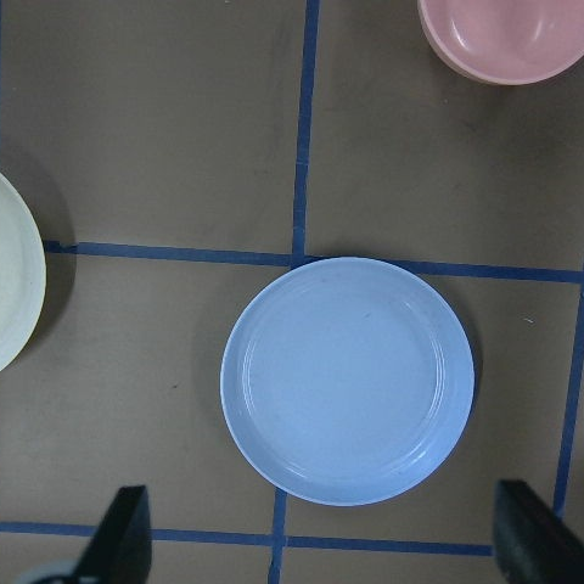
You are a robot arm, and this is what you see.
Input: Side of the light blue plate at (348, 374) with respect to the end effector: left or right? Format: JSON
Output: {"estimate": "right"}
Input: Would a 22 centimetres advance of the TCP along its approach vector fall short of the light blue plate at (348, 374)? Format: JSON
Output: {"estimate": true}
